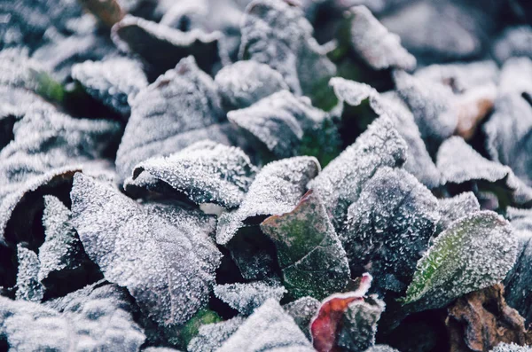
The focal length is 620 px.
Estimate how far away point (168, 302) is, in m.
0.182
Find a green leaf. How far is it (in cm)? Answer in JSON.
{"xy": [464, 260], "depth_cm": 19.4}
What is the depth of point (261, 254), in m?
0.201
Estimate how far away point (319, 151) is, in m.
0.239
